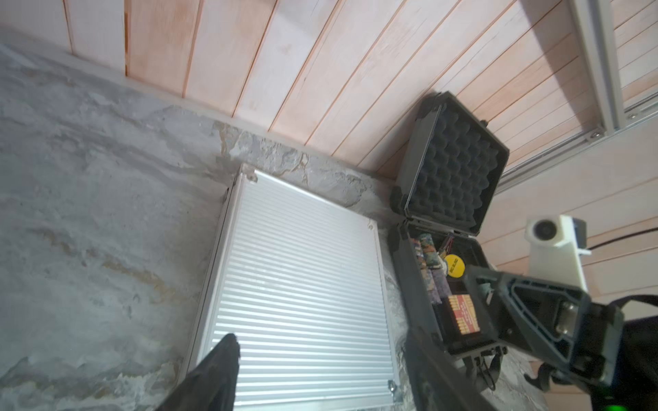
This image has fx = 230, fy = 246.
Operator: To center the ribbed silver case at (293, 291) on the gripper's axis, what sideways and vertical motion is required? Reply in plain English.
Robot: It's 2.8 cm left and 7.2 cm down in the gripper's frame.
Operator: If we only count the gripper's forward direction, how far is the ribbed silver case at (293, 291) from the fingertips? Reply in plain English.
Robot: Around 9.6 cm forward.
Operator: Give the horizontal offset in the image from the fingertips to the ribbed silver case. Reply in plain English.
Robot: 2.8 cm left, more or less.
